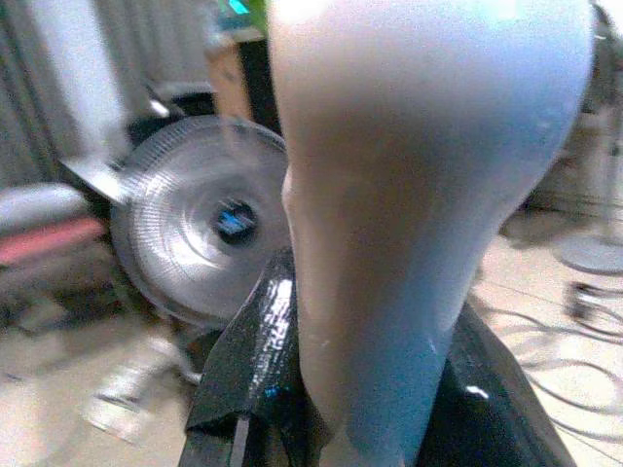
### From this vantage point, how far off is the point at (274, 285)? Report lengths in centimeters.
6.6 cm

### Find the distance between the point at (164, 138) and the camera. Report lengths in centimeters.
75.2 cm

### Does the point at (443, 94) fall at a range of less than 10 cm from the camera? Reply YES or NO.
YES

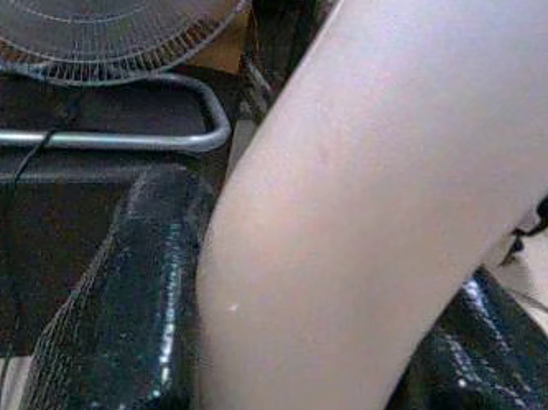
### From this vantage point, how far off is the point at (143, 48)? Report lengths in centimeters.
76.3 cm

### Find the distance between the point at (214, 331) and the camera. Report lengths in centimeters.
6.5 cm

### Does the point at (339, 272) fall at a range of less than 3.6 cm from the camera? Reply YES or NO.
NO

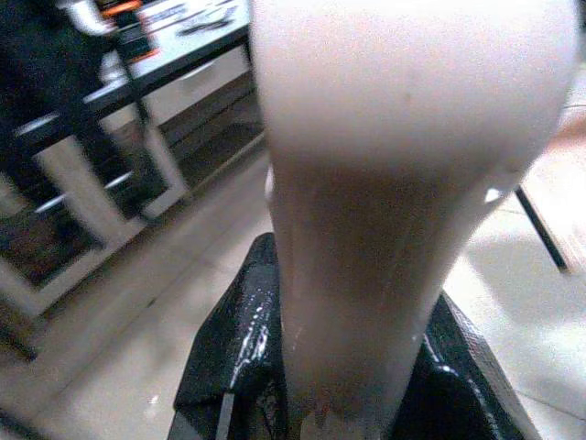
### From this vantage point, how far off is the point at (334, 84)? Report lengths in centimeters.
4.8 cm

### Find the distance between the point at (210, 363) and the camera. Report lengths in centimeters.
5.8 cm

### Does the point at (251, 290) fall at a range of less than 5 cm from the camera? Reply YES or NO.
NO

